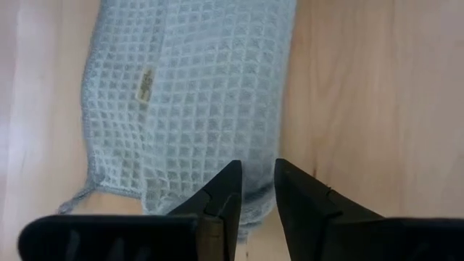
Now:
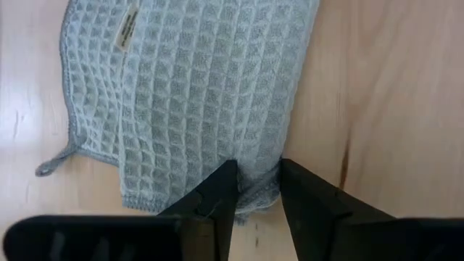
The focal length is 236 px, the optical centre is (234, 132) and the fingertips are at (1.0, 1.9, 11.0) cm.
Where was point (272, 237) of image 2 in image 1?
[259, 248]
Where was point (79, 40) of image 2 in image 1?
[99, 93]
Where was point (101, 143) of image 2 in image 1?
[121, 178]
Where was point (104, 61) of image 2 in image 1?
[122, 108]
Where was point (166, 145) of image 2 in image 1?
[177, 171]
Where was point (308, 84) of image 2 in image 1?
[284, 126]
